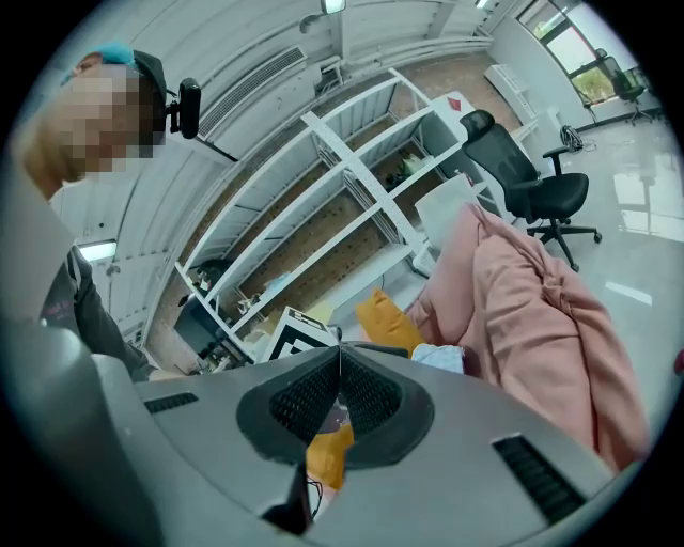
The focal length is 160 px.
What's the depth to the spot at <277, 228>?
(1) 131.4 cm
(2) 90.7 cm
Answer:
1
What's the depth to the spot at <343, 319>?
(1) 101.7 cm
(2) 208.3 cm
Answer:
2
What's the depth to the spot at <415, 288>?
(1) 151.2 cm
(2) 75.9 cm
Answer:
1
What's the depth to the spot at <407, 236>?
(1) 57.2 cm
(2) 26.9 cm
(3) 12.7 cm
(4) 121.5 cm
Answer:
4
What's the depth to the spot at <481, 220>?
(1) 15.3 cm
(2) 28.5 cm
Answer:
2
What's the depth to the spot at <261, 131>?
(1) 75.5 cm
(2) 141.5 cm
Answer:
2
